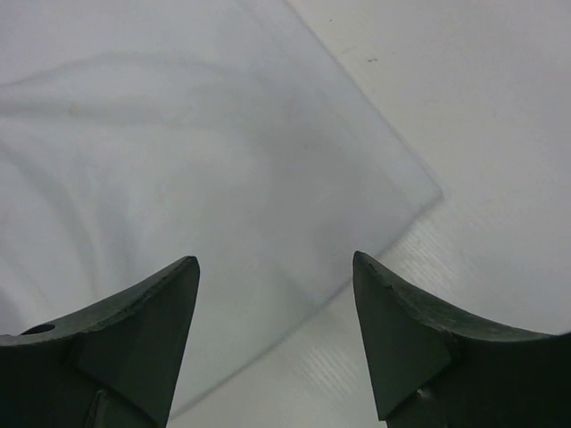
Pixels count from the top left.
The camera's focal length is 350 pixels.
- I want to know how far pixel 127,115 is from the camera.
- Close to 24.9 cm.
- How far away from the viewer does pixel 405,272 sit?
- I'd estimate 21.9 cm.
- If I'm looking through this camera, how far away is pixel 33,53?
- About 26.1 cm from the camera.
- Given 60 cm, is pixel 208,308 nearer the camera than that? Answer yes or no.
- yes
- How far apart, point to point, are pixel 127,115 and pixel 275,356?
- About 19.7 cm, straight-line.
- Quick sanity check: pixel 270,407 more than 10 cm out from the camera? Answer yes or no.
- yes
